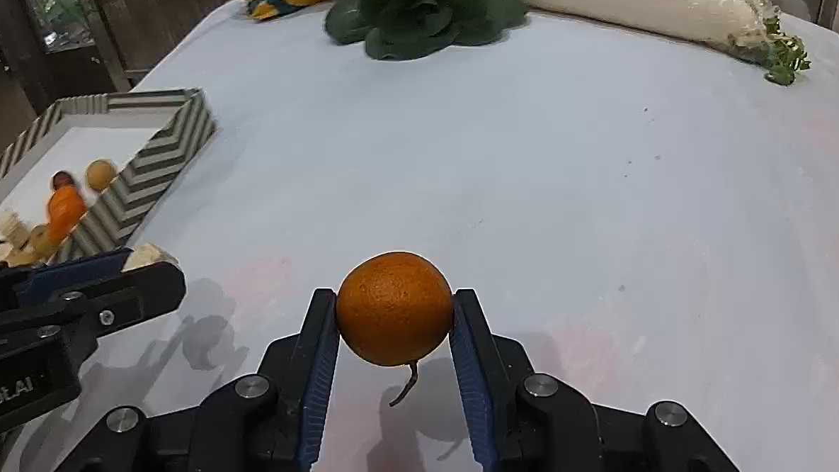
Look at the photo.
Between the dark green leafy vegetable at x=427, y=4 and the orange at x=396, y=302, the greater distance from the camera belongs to the dark green leafy vegetable.
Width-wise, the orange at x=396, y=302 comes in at 3.1 cm.
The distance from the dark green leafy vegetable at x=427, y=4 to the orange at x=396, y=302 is 31.5 cm.
